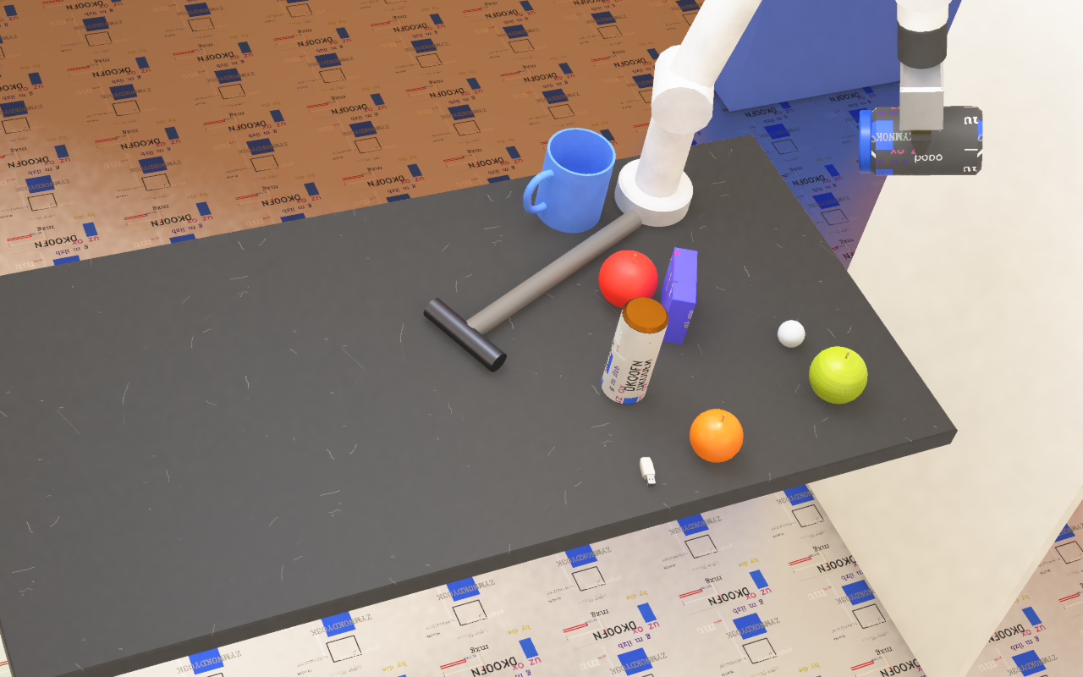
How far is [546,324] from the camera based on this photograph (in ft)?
6.874

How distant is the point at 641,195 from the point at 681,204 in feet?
0.169

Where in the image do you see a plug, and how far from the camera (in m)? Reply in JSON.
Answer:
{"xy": [647, 470], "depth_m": 1.961}

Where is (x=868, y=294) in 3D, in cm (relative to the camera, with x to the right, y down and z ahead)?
(50.5, -6.9, 272.5)

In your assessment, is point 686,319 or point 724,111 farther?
point 724,111

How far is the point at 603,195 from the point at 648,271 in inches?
5.46

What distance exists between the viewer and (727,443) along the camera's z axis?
1.960 m

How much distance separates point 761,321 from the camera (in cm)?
215.5

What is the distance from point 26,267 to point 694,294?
1461 mm

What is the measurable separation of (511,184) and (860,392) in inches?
20.45

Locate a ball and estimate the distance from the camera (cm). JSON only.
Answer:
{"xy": [791, 333], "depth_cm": 211.1}

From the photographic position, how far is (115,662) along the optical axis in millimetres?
1716

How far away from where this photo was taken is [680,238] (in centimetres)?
222.8

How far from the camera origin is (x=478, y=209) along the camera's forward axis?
2204mm

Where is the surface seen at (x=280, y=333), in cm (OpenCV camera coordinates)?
(-29.9, -0.5, 202.0)

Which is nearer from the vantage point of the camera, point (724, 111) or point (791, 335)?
point (791, 335)

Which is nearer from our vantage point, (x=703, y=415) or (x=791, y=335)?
(x=703, y=415)

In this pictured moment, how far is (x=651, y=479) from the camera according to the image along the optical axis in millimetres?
1956

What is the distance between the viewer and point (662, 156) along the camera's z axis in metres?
2.168
